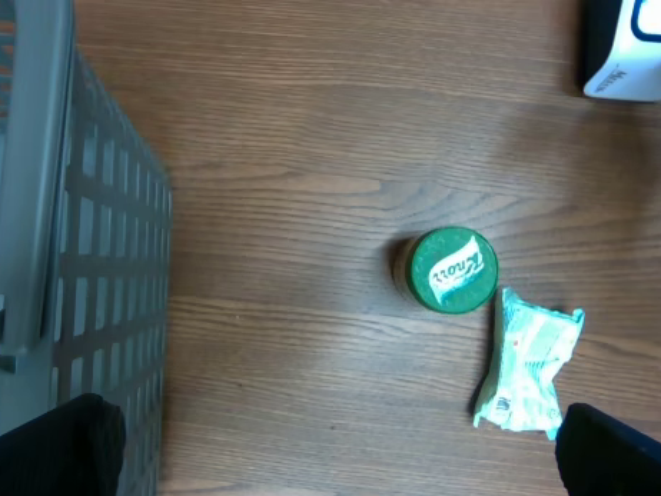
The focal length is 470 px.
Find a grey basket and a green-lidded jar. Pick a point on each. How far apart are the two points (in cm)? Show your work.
Grey basket: at (23, 192), depth ~ 14.8 cm
Green-lidded jar: at (445, 265), depth ~ 33.5 cm
Gap across the image ~ 18.2 cm
Depth gap = 33.5 - 14.8 = 18.7 cm
Total distance = sqrt(gap across the image**2 + depth gap**2) = sqrt(18.2**2 + 18.7**2) = 26.1 cm
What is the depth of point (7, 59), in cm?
26.1
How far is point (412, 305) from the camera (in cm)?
42.3
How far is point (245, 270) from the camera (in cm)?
42.0
